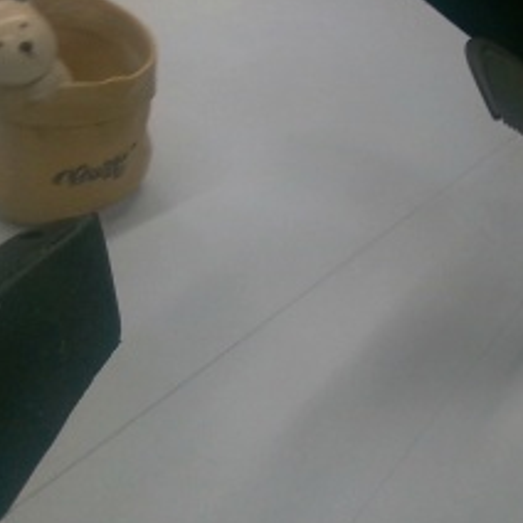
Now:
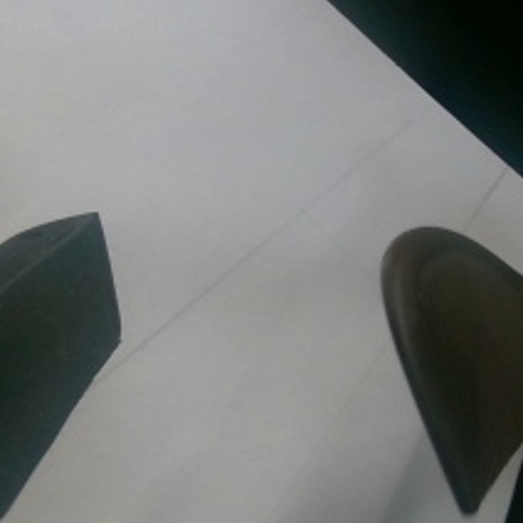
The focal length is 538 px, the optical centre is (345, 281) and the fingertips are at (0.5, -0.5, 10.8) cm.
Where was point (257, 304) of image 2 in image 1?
[404, 265]
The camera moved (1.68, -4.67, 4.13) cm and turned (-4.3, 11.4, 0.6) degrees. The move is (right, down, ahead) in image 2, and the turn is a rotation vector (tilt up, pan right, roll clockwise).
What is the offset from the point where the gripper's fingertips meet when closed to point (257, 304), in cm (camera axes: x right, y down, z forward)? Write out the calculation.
In image 1: (404, 265)
Lens distortion: small
Corrected for the turn = (404, 265) rotated by (4.3, -11.4, -0.6) degrees = (296, 224)
Disparity in y = 224 - 304 = -80 px
Pixels from centre = 224 - 281 = -57 px
Depth = (focal length * move down - pixels from centre * move ahead) / disparity = (538 * (-4.67) - (-57) * 4.13) / (-80) = (-2512.46 - (-235.41)) / (-80) = -2277.05 / (-80) = 28.5 cm
Right of the camera = (x - centre x) * depth / focal length = (257 - 345) * 28.5 / 538 = -4.7 cm
Down from the camera = (y - centre y) * depth / focal length = (304 - 281) * 28.5 / 538 = 1.2 cm
Offset = (right, down, depth) - fingertips = (-4.7, 1.2, 28.5) - (0.5, -0.5, 10.8) = (-5.2, 1.7, 17.7) cm
Between the fingers? no
